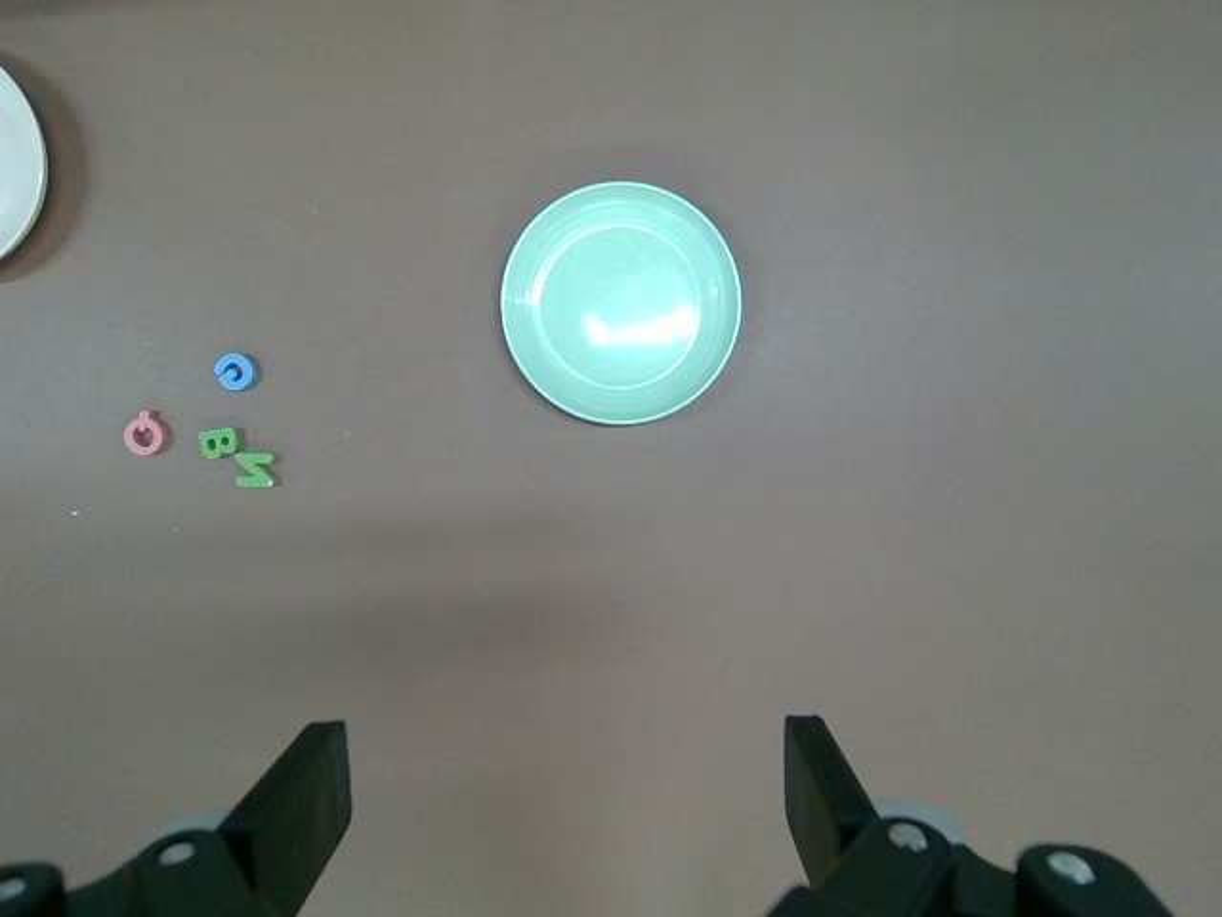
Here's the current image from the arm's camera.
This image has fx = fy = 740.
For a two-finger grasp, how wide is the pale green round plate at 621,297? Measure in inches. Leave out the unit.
7.7

